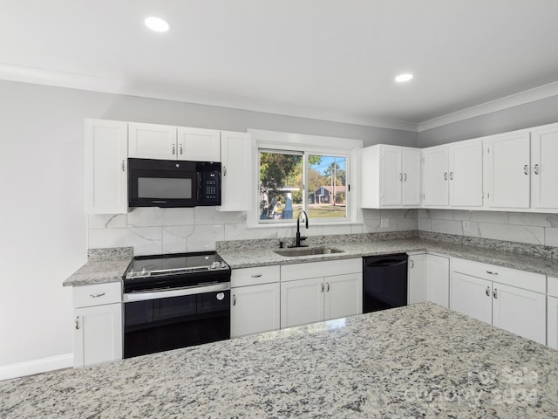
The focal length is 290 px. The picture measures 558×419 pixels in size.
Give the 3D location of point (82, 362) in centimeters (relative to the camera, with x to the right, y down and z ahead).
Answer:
(-137, 107, 202)

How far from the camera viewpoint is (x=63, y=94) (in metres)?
2.51

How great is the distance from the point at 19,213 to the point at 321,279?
8.76 feet

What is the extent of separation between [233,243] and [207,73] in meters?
1.64

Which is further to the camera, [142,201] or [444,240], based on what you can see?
[444,240]

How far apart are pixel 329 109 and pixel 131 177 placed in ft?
7.52

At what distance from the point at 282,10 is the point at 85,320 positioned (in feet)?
7.80

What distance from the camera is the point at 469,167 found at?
3.10 metres

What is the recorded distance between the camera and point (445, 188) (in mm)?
3377

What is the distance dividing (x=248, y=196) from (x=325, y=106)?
1.43 m

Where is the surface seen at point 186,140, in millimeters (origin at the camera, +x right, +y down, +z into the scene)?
(-830, -620, 2588)

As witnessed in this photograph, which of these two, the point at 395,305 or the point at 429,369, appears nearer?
the point at 429,369

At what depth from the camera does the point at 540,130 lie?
2.51 metres

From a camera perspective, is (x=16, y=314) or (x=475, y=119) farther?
(x=475, y=119)

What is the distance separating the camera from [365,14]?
168cm

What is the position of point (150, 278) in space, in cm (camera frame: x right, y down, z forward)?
(-94, 50, 211)

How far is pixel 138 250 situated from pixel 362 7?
2.59m

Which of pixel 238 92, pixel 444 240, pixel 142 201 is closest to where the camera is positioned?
pixel 142 201

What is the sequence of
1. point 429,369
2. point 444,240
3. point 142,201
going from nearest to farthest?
point 429,369, point 142,201, point 444,240

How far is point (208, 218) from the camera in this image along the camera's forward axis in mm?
2986

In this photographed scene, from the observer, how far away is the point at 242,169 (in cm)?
280

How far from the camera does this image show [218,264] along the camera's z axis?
94.9 inches

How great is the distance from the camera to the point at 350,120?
366cm
